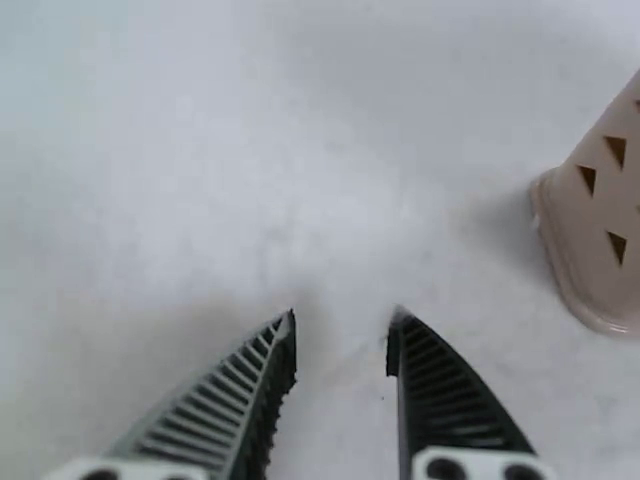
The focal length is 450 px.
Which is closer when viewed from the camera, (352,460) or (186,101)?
(352,460)

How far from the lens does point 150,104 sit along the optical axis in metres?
0.18

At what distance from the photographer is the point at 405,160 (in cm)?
17.9

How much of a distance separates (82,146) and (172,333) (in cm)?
8.1

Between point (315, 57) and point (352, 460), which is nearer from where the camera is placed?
point (352, 460)

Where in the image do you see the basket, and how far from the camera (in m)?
(595, 221), 0.152 m

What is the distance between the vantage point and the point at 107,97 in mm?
182

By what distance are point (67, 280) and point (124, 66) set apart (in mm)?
90

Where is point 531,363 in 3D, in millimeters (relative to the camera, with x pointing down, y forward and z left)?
(43, 154, -75)

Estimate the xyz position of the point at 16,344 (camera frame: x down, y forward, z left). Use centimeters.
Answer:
(3.6, 14.7, 9.4)

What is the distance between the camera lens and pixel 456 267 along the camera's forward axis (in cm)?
16.4

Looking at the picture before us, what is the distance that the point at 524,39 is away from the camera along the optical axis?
0.669 ft

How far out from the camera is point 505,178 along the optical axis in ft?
0.59

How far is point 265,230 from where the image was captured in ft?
0.54

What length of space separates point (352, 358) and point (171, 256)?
0.236ft

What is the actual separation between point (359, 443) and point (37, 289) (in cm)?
11.7

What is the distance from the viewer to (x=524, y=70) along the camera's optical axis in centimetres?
19.8
